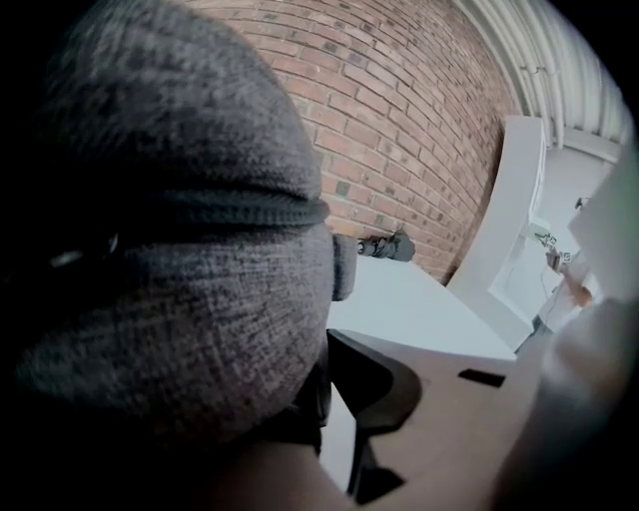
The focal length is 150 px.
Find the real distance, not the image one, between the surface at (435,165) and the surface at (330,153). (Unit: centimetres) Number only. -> 45.9
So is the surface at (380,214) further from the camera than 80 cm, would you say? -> no
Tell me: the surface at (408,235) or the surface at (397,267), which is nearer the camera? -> surface at (397,267)
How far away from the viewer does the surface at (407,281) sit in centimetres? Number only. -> 39.6
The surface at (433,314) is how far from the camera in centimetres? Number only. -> 28.3
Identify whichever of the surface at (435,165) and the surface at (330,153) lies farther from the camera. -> surface at (435,165)
